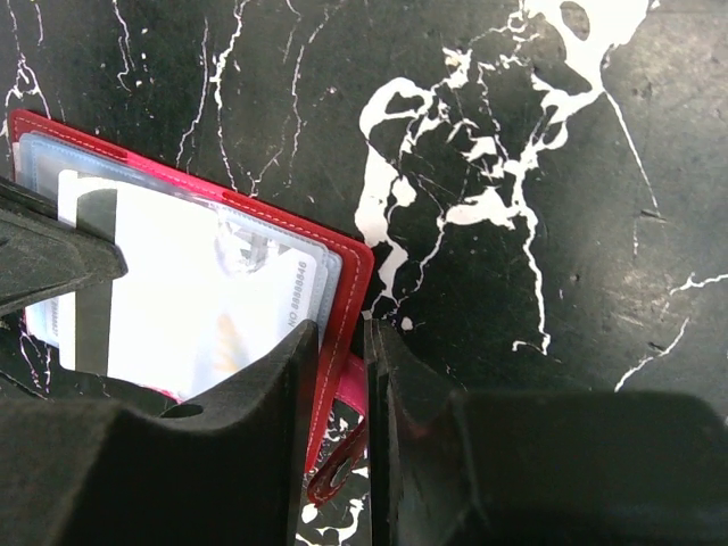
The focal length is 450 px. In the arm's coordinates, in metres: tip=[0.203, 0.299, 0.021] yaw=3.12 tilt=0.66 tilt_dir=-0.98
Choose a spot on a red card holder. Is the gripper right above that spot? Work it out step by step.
Red card holder: pixel (339, 369)
Going straight down, the gripper lands at: (342, 325)
Gap right in the picture ≈ -0.002 m
Gap up in the picture ≈ -0.017 m
Picture right, in the arm's axes = (cos(yaw), sin(yaw)) = (cos(3.12), sin(3.12)) = (-1.000, 0.022)
Picture up, in the arm's axes = (-sin(yaw), cos(yaw)) = (-0.022, -1.000)
Move = gap right × picture right + gap up × picture up = -0.002 × (-1.000, 0.022) + (-0.017) × (-0.022, -1.000) = (0.002, 0.017) m
New position = tip + move = (0.203, 0.299) + (0.002, 0.017) = (0.205, 0.316) m
Length of the move = √(0.002² + 0.017²) = 0.017 m
Lined up (within 0.02 m)? 0.017 < 0.02, so yes
